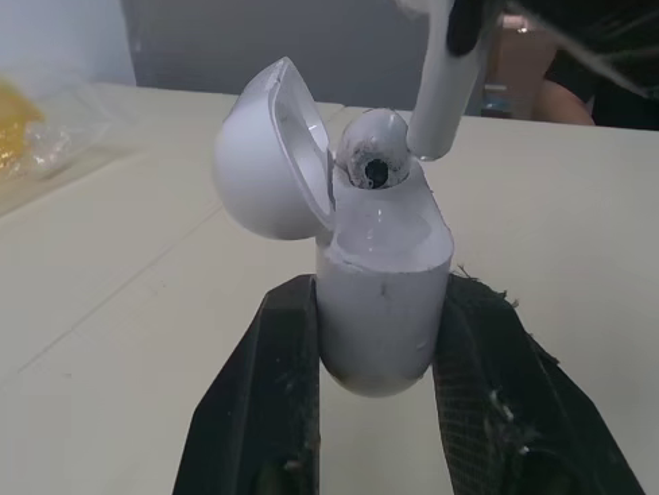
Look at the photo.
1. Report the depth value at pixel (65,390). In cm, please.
24.6
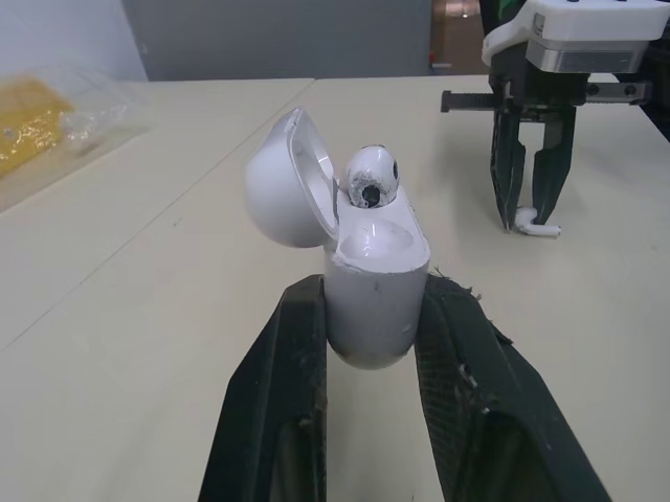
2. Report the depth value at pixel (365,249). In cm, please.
7.5
